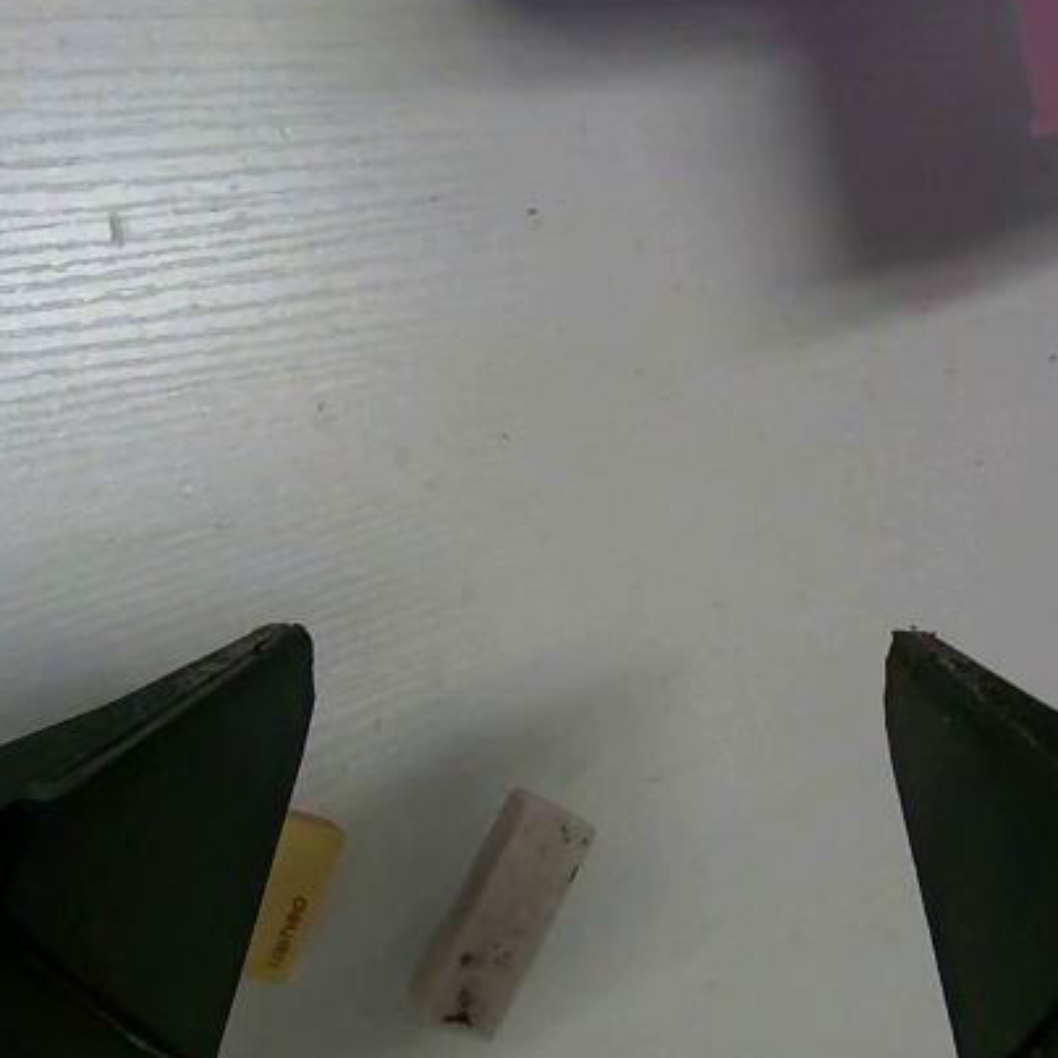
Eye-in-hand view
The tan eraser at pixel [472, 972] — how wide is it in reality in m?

0.022 m or so.

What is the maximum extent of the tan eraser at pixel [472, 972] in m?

I make the tan eraser at pixel [472, 972] about 0.053 m.

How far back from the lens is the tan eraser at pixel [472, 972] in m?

The camera is 0.233 m from the tan eraser at pixel [472, 972].

